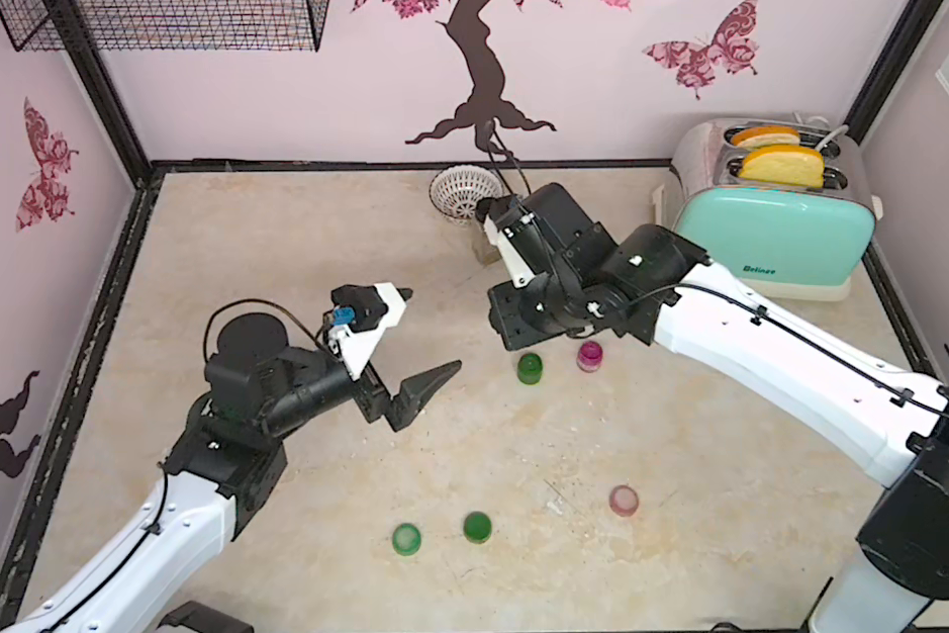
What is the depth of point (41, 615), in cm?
45.4
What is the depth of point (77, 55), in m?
1.06
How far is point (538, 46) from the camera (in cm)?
111.2
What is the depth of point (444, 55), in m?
1.11
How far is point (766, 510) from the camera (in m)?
0.87
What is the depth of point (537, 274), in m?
0.63
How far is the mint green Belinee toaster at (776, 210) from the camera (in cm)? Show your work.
Real span ≈ 24.7 cm
Edge pixels: (677, 210), (875, 210)
Span in the image = 875 − 677 = 198 px
Focal length ≈ 730 px
Distance = focal length × real span ÷ span in the image = 730 × 24.7 ÷ 198 = 91.1 cm
